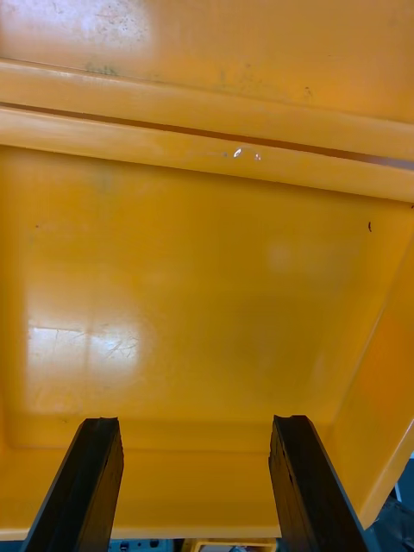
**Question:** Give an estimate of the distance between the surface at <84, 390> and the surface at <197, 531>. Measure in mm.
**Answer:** 144

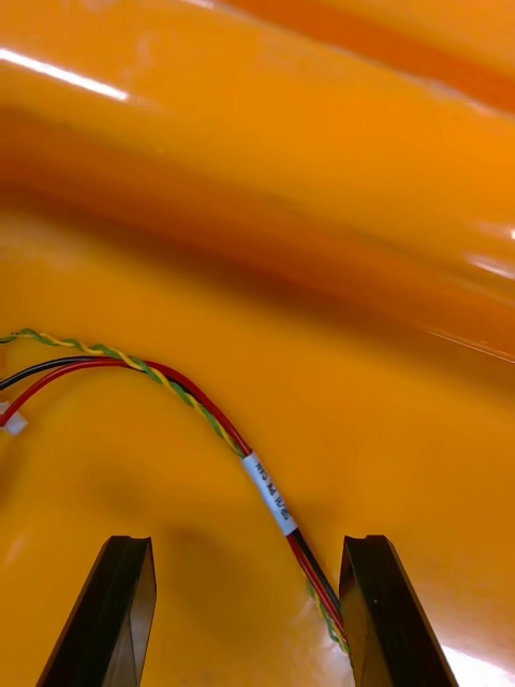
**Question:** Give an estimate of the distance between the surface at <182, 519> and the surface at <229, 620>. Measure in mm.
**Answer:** 34

